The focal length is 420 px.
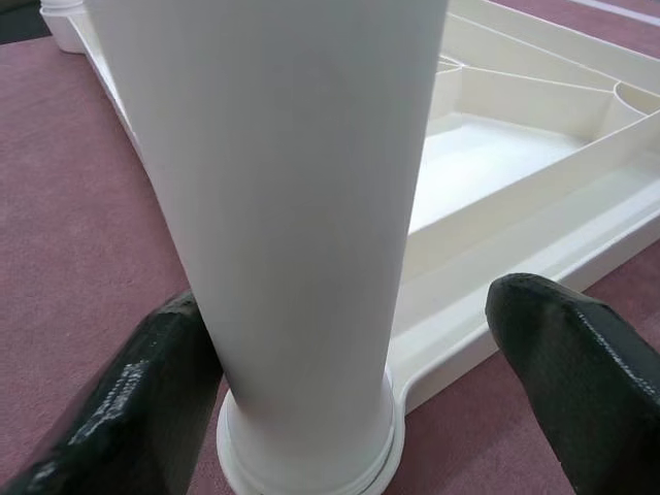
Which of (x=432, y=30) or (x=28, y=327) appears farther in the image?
(x=28, y=327)

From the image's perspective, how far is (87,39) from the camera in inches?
15.05

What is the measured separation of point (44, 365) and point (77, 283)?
0.144 feet

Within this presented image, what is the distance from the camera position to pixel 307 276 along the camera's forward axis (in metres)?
0.060

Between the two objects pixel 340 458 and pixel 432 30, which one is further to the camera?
pixel 340 458

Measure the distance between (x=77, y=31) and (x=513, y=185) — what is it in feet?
1.257

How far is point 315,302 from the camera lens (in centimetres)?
6.3

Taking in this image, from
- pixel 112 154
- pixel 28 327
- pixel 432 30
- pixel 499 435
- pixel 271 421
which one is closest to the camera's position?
pixel 432 30

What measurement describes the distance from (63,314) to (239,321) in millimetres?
173

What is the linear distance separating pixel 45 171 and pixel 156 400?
281 millimetres

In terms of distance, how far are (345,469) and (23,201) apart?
263mm

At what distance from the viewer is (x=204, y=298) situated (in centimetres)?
6.8

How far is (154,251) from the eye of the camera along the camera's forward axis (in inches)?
8.64

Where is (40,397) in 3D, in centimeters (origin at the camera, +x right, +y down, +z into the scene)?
(-11.9, 6.1, 16.9)

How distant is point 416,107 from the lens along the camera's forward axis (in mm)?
54

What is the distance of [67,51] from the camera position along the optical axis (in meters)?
0.401

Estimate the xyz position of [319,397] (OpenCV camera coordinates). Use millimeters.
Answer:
(-3, 28, 77)

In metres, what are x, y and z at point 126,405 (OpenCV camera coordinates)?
(-0.028, 0.022, 0.057)

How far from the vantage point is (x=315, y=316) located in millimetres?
64

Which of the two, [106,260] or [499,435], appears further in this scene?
[106,260]

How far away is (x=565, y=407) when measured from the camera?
0.073 m

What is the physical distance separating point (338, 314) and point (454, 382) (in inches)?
4.40

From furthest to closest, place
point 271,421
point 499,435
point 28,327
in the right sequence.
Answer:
1. point 28,327
2. point 499,435
3. point 271,421
